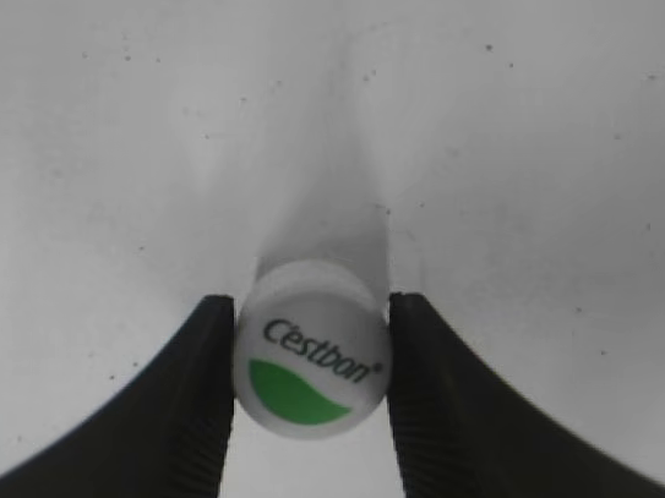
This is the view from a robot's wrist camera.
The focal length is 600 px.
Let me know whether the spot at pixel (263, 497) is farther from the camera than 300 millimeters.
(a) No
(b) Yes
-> (a) No
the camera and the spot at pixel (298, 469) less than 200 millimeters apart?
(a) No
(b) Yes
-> (b) Yes
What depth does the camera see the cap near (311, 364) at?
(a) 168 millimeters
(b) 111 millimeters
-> (b) 111 millimeters
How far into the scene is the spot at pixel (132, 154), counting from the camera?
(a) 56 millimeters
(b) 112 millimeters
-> (b) 112 millimeters
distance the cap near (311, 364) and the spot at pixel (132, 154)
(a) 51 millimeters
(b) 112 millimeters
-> (a) 51 millimeters
